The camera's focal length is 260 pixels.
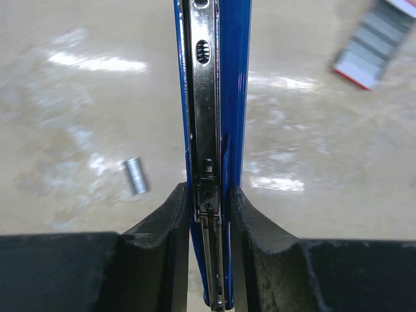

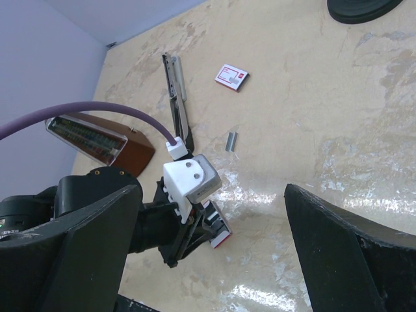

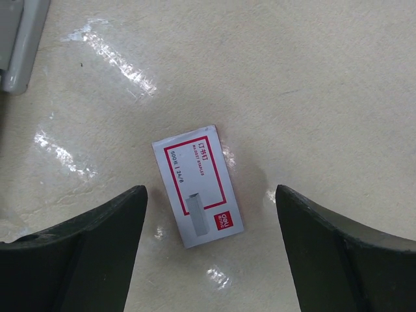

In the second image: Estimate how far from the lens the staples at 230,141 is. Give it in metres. Looks like 0.461m.
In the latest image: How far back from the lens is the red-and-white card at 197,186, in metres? I'd estimate 0.153m.
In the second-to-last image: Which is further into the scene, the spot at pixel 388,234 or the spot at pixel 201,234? The spot at pixel 201,234.
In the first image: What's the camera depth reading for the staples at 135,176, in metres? The staples at 135,176 sits about 0.252m away.
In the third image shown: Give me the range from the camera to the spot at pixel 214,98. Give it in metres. Roughly 0.159m.
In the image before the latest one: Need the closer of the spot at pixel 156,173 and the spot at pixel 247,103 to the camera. Pretty sure it's the spot at pixel 247,103.
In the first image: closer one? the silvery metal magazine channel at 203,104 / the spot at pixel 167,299 That's the spot at pixel 167,299.
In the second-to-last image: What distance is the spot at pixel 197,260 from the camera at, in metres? That's 0.428m.
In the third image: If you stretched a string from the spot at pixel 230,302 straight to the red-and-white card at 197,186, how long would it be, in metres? ~0.087m
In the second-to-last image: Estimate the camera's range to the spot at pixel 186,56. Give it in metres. About 0.615m.
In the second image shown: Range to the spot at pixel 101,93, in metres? 0.814m or so.
